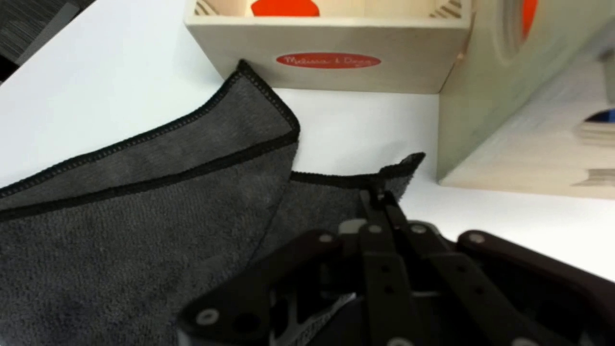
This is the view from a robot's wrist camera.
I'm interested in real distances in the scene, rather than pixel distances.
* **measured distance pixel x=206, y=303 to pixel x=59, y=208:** 167 mm.
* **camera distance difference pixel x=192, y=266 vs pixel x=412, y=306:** 112 mm.
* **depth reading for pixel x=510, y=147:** 133 mm.
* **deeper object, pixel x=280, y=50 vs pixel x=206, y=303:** Pixel x=280, y=50.
